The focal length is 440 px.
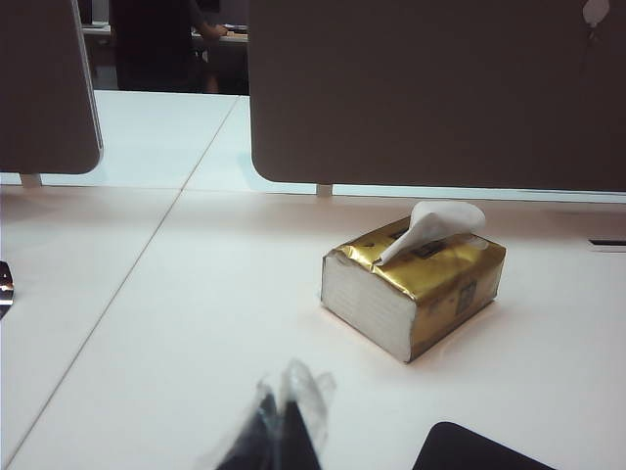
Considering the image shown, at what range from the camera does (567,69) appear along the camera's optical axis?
55.8 cm

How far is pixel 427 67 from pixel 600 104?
0.780ft

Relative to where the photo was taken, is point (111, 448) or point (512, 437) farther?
point (512, 437)

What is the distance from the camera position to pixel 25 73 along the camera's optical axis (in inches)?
20.79

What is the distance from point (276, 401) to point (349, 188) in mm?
412

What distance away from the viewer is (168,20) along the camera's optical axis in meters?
2.460

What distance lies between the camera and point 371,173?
0.612 m

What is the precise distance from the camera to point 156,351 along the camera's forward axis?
34.2cm

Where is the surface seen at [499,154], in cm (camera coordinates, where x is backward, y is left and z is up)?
(-60.7, -24.2, 11.2)

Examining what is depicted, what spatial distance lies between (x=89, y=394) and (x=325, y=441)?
0.534 feet

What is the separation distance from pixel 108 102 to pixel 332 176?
760 mm

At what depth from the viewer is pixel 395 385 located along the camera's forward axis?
32.2 centimetres

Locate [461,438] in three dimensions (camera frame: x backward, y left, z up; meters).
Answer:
(-0.274, -0.086, -0.124)

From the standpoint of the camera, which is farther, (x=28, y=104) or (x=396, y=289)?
(x=28, y=104)

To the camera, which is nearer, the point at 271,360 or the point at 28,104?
the point at 271,360

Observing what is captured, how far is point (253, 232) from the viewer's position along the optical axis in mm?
527

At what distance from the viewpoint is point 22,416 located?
284 mm

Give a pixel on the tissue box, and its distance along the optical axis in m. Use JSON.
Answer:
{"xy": [415, 289], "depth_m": 0.327}
